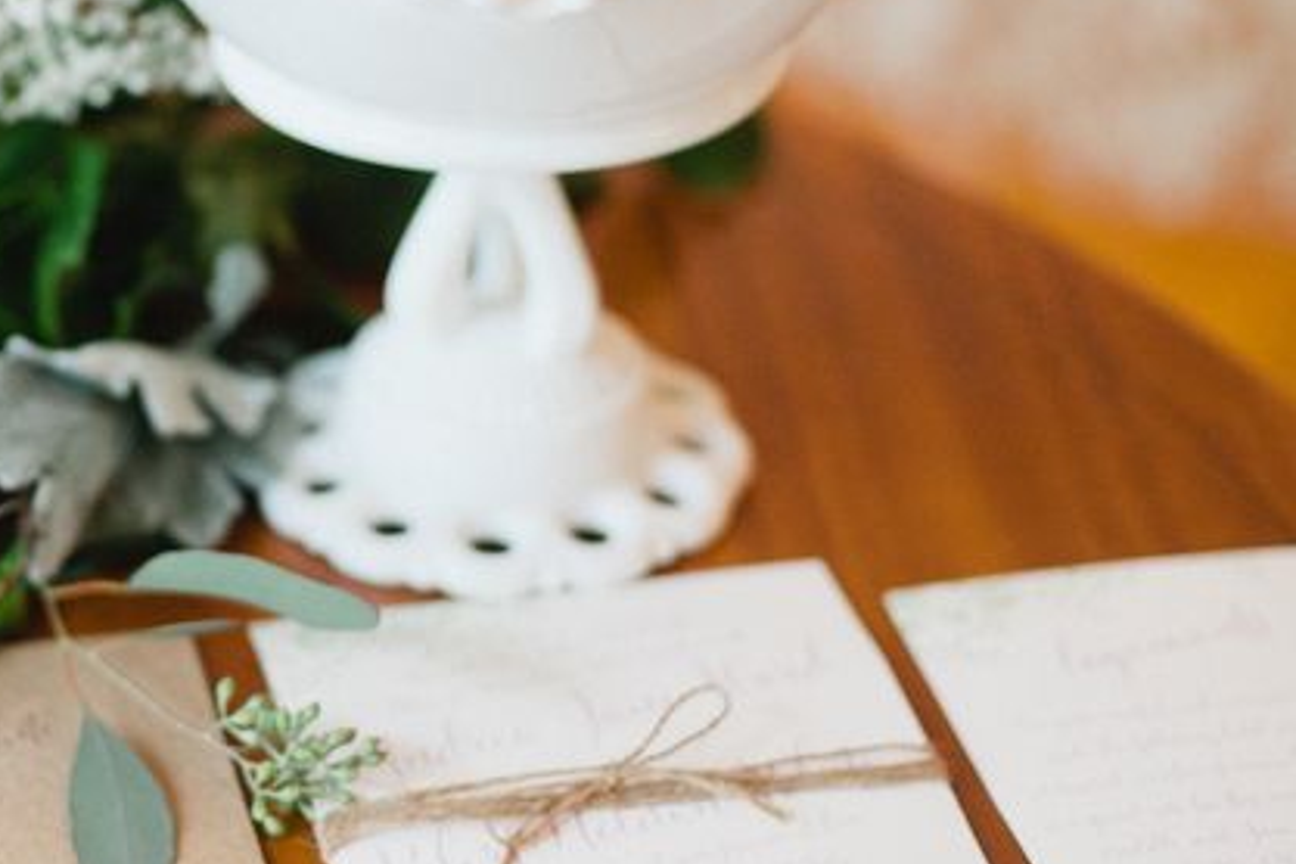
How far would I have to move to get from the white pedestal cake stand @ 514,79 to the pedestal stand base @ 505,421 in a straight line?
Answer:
approximately 11.6cm
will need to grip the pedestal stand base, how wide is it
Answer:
approximately 10.3cm
